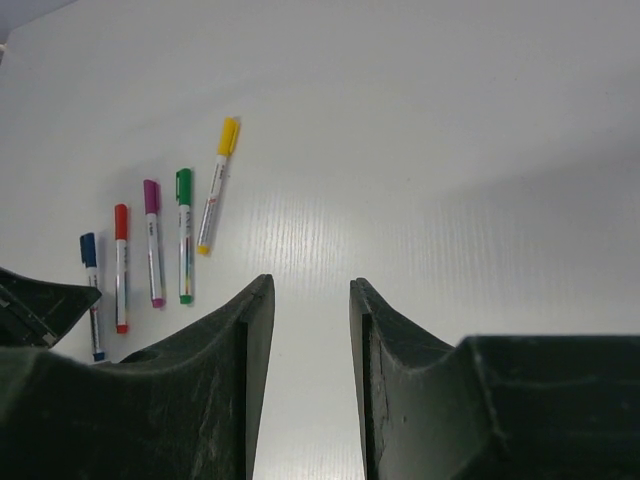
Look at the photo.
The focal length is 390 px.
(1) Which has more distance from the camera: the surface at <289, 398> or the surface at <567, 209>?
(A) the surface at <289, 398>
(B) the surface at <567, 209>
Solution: A
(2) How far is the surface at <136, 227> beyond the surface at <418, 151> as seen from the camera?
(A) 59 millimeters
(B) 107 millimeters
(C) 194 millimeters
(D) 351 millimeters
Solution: B
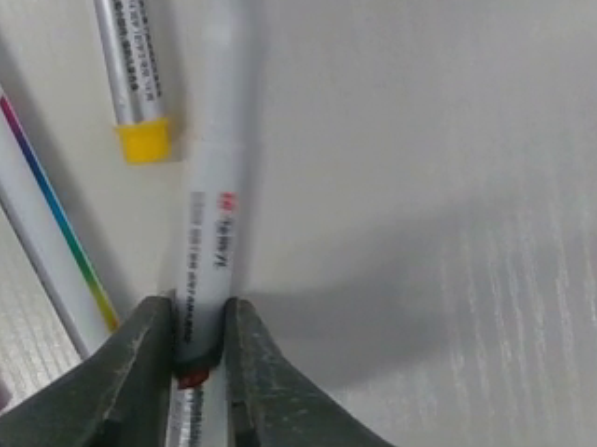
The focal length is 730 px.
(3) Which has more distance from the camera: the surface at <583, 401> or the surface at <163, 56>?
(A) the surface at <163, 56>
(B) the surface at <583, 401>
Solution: B
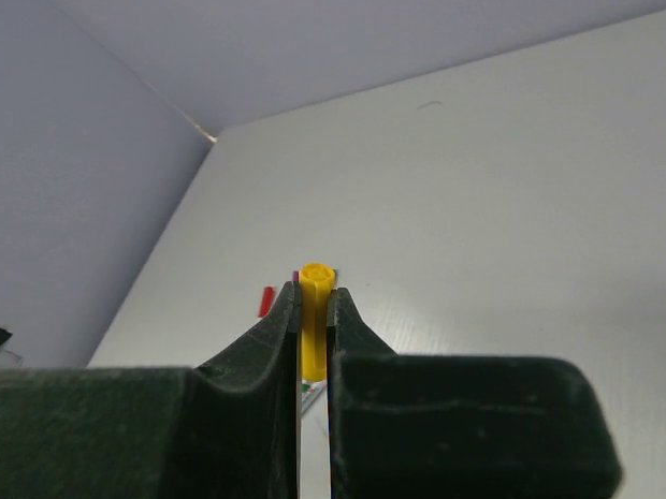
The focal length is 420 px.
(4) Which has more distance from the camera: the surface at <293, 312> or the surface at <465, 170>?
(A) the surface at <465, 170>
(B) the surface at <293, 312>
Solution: A
